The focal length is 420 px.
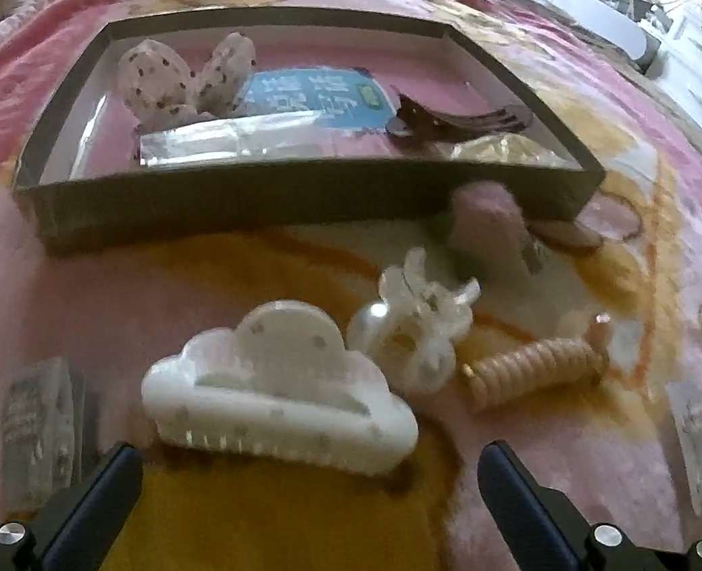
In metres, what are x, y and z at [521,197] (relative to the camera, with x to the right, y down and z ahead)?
(0.090, -0.048, 0.204)

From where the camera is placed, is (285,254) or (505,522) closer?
(505,522)

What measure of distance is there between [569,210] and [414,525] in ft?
0.666

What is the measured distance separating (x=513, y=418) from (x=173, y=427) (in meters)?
0.114

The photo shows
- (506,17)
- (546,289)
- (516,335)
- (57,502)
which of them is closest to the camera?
(57,502)

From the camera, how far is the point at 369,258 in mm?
177

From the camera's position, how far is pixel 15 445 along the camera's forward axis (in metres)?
0.084

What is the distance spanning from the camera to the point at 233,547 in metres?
0.097

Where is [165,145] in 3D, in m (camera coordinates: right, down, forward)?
(-0.081, -0.066, 0.168)

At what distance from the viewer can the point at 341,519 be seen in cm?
10.9

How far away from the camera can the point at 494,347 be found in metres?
0.160

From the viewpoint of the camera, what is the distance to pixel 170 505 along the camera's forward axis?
10.0cm

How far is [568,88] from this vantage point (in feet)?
1.367

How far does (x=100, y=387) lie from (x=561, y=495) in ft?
0.467

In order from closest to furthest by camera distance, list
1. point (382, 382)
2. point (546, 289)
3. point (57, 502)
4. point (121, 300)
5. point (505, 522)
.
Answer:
point (57, 502) < point (505, 522) < point (382, 382) < point (121, 300) < point (546, 289)

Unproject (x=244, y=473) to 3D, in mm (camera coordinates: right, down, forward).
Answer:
(-31, 55, 112)

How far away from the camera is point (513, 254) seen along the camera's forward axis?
17.4cm

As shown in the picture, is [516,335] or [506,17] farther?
[506,17]

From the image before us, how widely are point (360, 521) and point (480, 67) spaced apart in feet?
1.115

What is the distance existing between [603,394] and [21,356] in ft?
0.782

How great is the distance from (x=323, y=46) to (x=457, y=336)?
0.966ft

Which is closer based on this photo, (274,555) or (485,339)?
(274,555)

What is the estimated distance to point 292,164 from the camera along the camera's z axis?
15.4 centimetres
